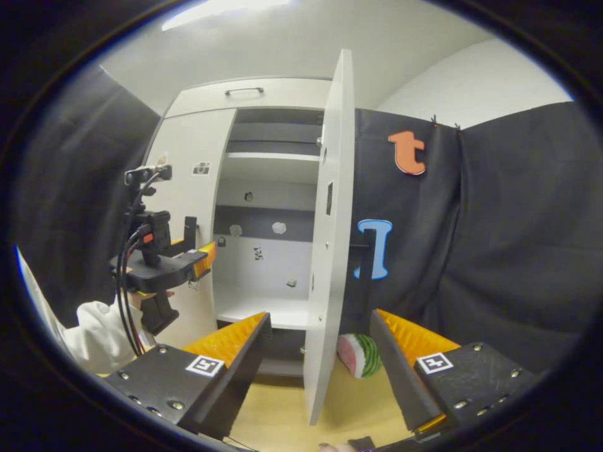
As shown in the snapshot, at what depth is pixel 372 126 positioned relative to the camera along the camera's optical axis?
853 mm

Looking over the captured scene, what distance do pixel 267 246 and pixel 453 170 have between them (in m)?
0.953

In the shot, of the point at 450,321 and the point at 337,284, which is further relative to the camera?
the point at 450,321

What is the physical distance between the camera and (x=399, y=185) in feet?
2.701

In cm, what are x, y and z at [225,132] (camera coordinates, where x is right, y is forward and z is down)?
(-19.5, 43.1, -26.5)

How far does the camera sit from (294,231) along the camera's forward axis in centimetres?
73.5

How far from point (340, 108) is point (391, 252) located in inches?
30.71

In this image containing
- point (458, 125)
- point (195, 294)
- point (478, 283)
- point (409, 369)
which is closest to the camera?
point (409, 369)

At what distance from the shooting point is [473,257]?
61.7 cm

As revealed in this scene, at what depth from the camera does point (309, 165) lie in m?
0.493

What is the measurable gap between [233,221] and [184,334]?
488mm

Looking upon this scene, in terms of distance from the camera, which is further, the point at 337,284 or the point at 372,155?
the point at 372,155

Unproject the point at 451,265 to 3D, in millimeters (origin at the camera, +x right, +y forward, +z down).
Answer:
(700, 733, 211)

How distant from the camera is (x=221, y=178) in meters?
0.708

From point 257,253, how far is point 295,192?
0.967ft

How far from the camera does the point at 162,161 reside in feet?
1.381

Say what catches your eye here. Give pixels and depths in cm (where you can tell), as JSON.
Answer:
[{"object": "pale wood floor", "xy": [350, 395]}, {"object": "watermelon toy", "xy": [358, 355], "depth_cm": 58.4}, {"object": "strip light", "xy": [218, 7]}]

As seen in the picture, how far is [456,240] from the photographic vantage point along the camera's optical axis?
734mm
